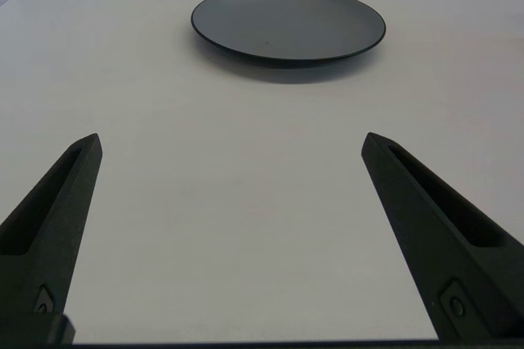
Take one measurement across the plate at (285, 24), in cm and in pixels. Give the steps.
Actual size ≈ 22.3 cm
Edge pixels: (191, 19), (385, 29)
Apparent size = √((385 - 191)² + (29 - 19)²) = 194 px
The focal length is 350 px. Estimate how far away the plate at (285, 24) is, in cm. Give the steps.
Distance = focal length × actual size / apparent size = 350 × 22.3 / 194 = 40.2 cm
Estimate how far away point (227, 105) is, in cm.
32.0
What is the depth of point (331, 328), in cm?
17.2
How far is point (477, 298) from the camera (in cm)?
6.9
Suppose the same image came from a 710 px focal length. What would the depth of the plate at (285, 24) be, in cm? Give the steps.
Distance = focal length × actual size / apparent size = 710 × 22.3 / 194 = 81.6 cm
